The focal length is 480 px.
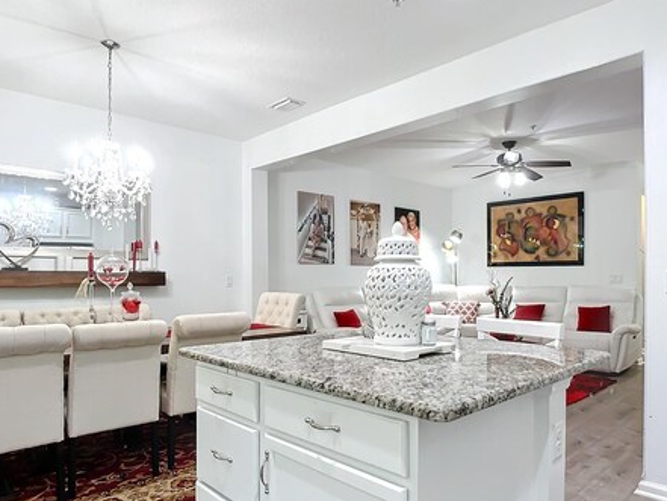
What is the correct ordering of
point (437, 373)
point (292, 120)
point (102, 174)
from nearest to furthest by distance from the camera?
point (437, 373) → point (102, 174) → point (292, 120)

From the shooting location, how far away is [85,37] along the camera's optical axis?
304cm

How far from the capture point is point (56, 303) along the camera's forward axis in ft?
13.2

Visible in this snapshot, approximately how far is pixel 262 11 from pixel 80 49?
52.0 inches

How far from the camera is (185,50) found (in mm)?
3216

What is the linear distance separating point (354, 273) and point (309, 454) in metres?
5.21

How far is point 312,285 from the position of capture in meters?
5.90

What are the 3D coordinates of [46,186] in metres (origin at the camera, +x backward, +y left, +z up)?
(-4.02, 2.36, 0.52)

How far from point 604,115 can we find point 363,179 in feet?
10.0

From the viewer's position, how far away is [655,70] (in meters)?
2.39

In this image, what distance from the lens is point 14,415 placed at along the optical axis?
2110 millimetres

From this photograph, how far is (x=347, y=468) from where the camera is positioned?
109 centimetres

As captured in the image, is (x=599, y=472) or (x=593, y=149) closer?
(x=599, y=472)

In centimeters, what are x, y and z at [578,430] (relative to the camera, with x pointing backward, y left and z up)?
(-324, -170, -125)

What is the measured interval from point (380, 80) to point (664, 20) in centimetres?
183

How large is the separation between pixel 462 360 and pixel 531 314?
5203 millimetres

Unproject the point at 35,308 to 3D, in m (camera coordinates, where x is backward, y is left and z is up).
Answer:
(-3.93, 2.41, -0.47)

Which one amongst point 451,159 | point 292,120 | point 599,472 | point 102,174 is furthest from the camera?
point 451,159

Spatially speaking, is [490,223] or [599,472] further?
[490,223]

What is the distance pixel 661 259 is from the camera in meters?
2.33

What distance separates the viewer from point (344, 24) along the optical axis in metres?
2.89

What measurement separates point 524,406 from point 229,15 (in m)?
2.57
